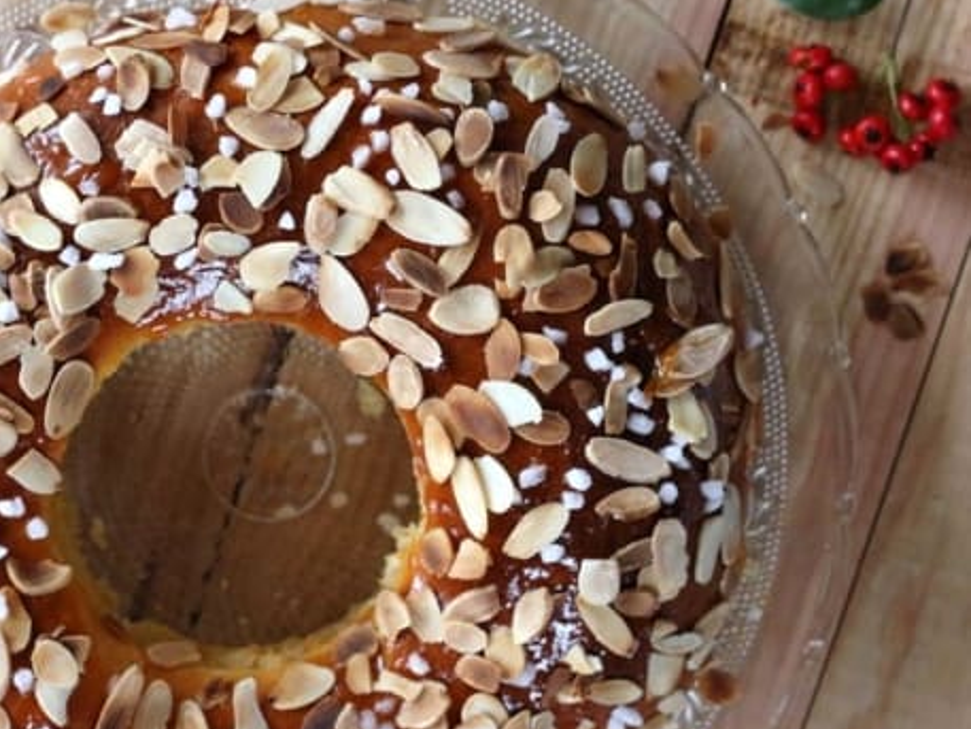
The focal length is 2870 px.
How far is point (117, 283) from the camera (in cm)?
70.1
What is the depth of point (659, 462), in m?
0.698
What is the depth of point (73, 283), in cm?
70.0
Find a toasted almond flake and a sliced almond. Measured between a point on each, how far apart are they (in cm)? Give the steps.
Toasted almond flake: pixel (625, 460), depth ≈ 69.6 cm
Sliced almond: pixel (428, 219), depth ≈ 69.6 cm
Gap across the image ≈ 7.5 cm
Depth gap = 69.6 - 69.6 = 0.0 cm
Total distance = √(gap across the image² + depth gap²) = √(7.5² + 0.0²) = 7.5 cm
